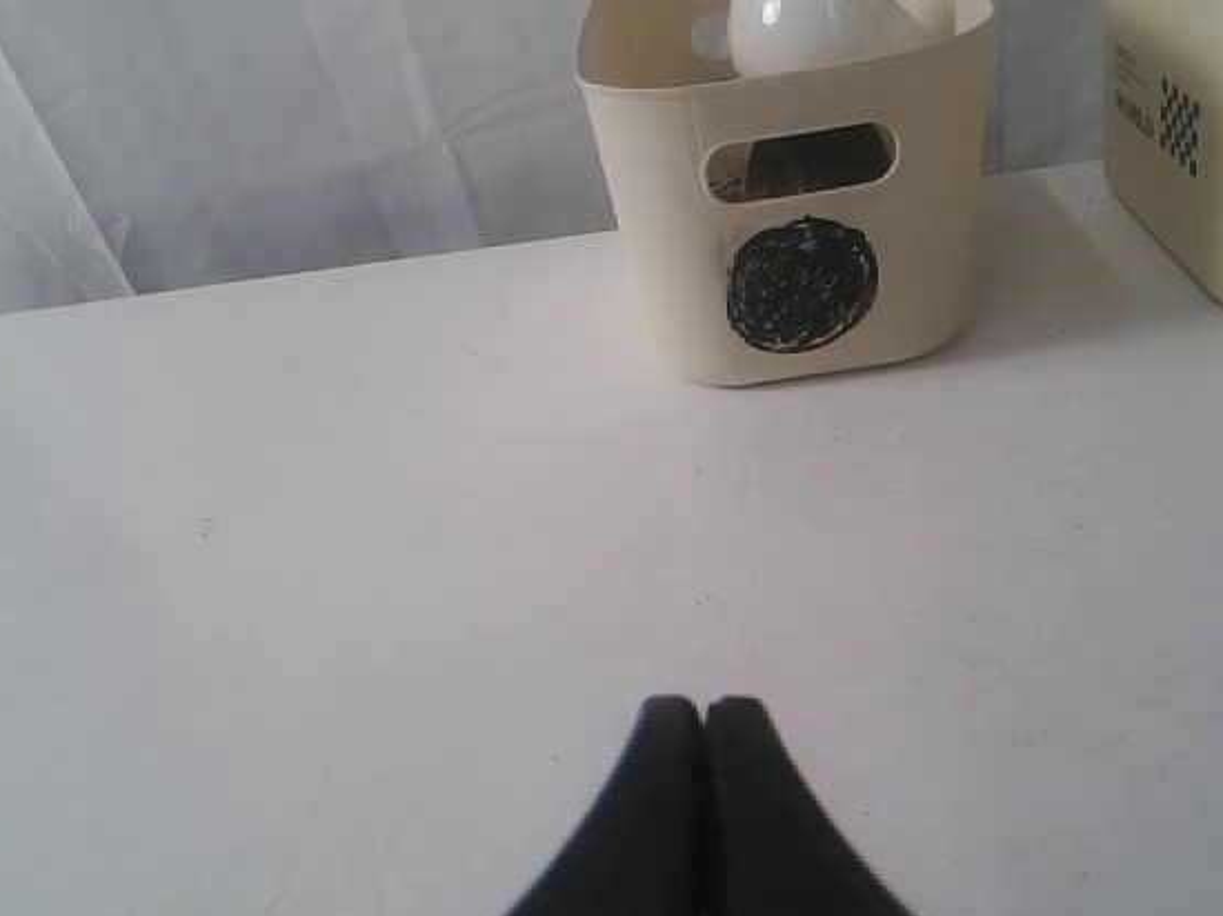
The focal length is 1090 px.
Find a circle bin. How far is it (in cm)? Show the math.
Location: (797, 210)
Edges: (612, 192), (979, 192)
Size in pixels = 979 - 612 = 367 px
Real size: about 15.8 cm
Distance = focal length * real size / size in pixels = 1090 * 15.8 / 367 = 46.9 cm
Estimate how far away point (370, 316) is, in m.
0.65
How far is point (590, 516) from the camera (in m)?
0.45
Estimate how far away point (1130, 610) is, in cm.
36.0
